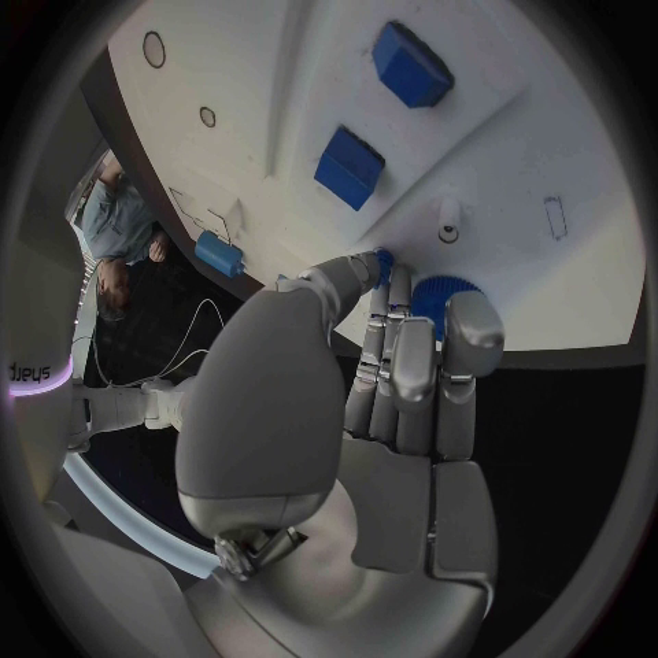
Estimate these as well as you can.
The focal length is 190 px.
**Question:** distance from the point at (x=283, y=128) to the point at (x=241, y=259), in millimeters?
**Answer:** ~215 mm.

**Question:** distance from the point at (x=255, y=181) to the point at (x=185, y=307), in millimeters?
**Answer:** ~1303 mm.

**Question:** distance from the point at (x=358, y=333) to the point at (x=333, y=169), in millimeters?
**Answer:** ~239 mm.

